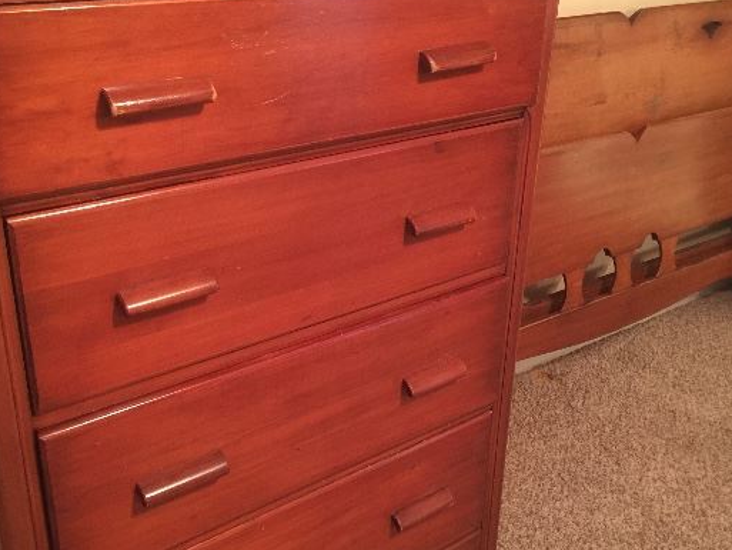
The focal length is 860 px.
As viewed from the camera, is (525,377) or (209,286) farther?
(525,377)

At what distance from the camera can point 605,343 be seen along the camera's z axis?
2.25 m

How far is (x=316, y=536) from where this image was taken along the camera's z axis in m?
1.20

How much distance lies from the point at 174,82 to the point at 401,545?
0.83 metres

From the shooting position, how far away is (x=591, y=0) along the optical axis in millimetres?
1844

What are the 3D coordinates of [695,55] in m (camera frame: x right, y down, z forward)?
(0.76, -0.51, 2.00)

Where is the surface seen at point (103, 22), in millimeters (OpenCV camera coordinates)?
(-231, -222, 754)

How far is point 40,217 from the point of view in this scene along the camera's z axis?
79 centimetres

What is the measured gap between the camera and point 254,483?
3.56 ft

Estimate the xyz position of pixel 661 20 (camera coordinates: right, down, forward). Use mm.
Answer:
(650, -560, 1904)

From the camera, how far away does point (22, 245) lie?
30.9 inches

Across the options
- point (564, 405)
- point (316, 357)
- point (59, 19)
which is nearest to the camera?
point (59, 19)

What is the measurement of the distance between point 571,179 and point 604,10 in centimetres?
39

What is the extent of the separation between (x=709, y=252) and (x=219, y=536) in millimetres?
1688

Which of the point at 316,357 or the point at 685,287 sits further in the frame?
the point at 685,287

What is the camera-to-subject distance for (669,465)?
1804 mm

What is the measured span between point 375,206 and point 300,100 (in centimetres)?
18

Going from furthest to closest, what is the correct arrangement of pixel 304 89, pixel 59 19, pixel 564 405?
pixel 564 405 → pixel 304 89 → pixel 59 19

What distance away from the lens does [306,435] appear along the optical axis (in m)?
1.11

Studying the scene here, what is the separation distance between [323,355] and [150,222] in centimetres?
31

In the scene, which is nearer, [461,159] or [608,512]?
[461,159]

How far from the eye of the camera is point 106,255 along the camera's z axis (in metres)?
0.84

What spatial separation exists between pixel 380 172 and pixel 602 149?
0.99 m
